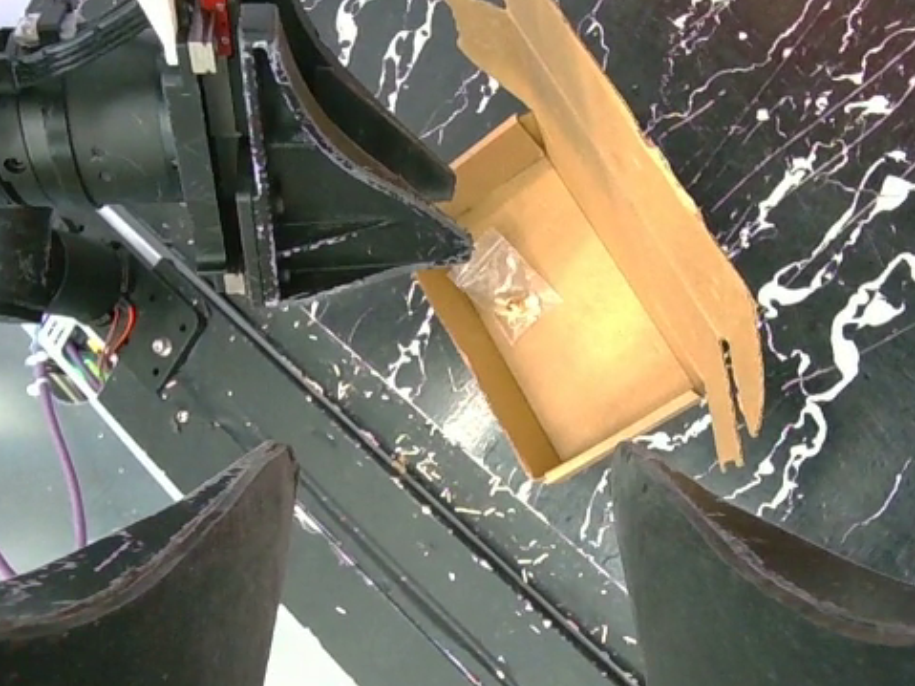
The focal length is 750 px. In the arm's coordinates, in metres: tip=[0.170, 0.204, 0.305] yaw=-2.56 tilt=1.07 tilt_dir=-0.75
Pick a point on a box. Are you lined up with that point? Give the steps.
Box: at (650, 337)
Spot straight below the gripper: (673, 474)
Error right in the picture ≈ -0.009 m
Error up in the picture ≈ 0.078 m
Picture right, in the arm's axes = (cos(yaw), sin(yaw)) = (cos(-2.56), sin(-2.56)) = (-0.836, -0.549)
Picture up, in the arm's axes = (-sin(yaw), cos(yaw)) = (0.549, -0.836)
Move = error right * picture right + error up * picture up = -0.009 * (-0.836, -0.549) + 0.078 * (0.549, -0.836) = (0.050, -0.060) m
New position = tip + move = (0.170, 0.204) + (0.050, -0.060) = (0.220, 0.144) m
Length of the move = sqrt(0.050^2 + (-0.060)^2) = 0.078 m
Lined up (within 0.02 m)? 0.078 >= 0.02, so no
